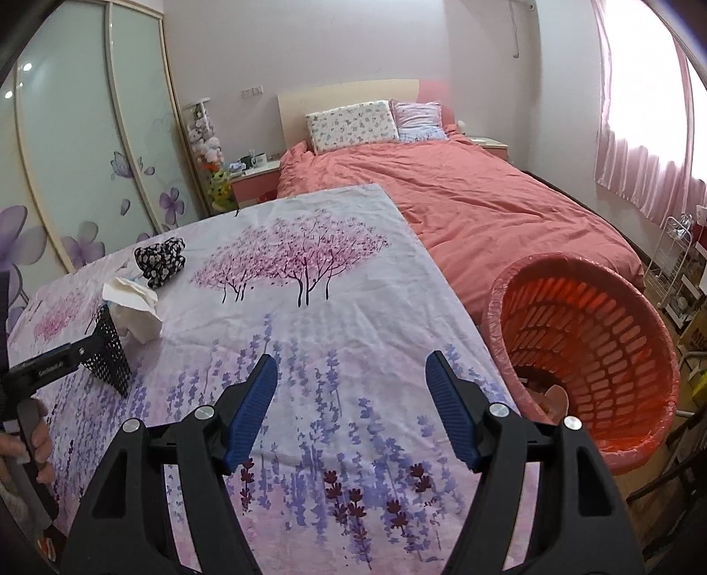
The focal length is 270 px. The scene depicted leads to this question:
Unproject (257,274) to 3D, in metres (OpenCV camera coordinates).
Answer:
(-0.109, -0.017, 0.294)

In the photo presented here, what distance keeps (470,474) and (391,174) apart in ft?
4.368

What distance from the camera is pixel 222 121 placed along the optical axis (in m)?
1.667

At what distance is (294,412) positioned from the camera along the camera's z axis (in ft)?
0.550

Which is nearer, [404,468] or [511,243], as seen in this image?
[404,468]

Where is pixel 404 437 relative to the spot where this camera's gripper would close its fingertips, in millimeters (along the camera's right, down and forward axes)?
(29, 53, 17)

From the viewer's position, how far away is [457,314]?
21.4cm

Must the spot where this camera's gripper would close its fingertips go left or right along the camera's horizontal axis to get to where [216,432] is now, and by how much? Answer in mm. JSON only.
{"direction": "left", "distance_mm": 43}

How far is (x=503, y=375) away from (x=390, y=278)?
13.7cm

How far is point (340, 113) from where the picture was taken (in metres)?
1.675

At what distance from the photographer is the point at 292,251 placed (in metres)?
0.322

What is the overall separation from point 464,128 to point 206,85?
224.5 centimetres

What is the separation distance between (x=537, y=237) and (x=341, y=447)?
857mm

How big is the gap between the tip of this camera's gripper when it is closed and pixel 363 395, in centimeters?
5.6

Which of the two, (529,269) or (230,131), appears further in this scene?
(230,131)

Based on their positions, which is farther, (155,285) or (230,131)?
(230,131)

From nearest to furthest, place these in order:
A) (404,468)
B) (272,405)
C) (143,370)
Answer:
(404,468) → (272,405) → (143,370)

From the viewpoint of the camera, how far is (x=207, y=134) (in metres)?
1.573

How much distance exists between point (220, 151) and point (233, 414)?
225.4cm

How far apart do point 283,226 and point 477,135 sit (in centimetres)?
252.2

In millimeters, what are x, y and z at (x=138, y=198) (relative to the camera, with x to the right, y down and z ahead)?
(-1262, -533, 1161)

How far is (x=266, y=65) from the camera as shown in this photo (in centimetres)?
146.8

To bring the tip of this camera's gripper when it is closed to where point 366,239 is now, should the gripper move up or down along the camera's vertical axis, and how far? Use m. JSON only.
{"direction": "up", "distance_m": 0.096}

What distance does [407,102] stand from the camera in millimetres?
1759

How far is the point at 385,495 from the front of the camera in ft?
0.394

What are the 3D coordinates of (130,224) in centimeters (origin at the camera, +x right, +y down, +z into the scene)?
(-123.1, -36.2, 109.3)

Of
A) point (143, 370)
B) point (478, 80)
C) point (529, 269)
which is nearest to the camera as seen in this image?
point (143, 370)
